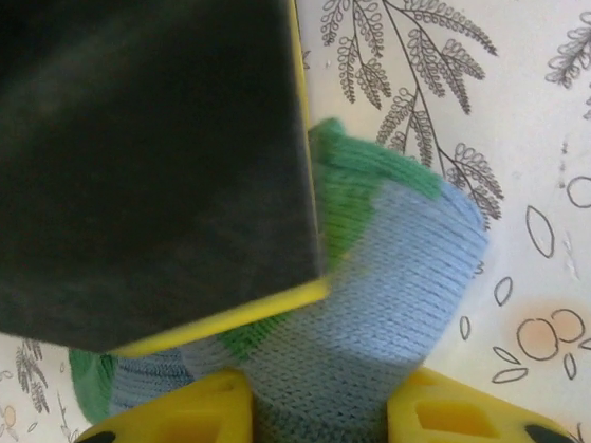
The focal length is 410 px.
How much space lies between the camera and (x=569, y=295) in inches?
3.25

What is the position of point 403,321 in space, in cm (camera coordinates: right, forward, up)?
(2.1, 7.7, -1.9)

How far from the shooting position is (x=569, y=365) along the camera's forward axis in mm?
82

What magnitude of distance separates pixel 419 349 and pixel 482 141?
0.162 ft

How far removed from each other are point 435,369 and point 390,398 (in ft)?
0.095

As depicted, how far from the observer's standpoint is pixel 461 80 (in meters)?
0.096

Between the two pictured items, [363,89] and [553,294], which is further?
[363,89]

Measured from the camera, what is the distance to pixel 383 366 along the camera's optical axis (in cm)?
7.5

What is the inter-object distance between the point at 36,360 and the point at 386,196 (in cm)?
17.7

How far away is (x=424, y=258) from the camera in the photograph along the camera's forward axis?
0.080m

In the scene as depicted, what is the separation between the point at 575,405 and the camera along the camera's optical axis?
0.081 metres

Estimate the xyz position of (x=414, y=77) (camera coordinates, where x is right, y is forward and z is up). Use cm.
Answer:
(3.0, 10.1, 3.5)

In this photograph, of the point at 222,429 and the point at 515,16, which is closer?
the point at 222,429

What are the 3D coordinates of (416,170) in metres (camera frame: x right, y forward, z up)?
(0.025, 0.086, 0.011)

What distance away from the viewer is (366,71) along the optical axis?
10.8cm

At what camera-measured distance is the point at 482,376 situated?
0.090m

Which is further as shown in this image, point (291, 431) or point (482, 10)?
point (482, 10)

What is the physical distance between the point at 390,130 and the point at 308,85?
29 mm

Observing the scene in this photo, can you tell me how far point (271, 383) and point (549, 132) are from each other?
77 mm

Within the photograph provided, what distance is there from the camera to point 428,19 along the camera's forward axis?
0.100 metres
